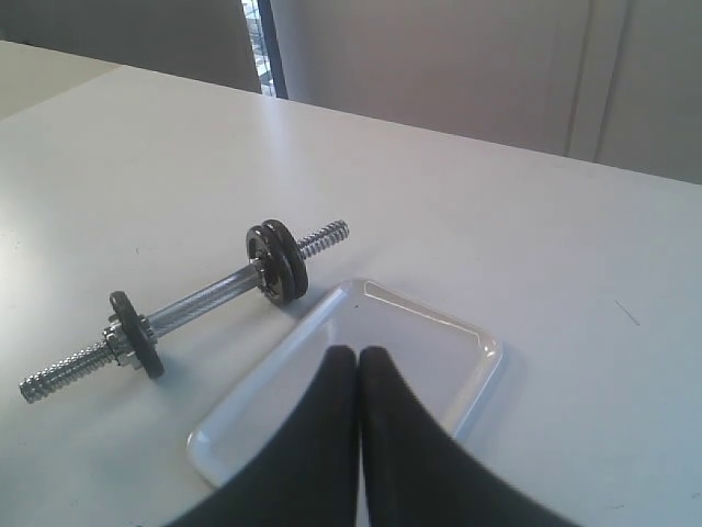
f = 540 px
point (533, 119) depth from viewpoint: 42 in
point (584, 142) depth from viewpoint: 40 in
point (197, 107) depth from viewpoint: 41 in
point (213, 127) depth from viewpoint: 38 in
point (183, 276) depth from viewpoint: 26 in
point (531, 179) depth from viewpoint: 29 in
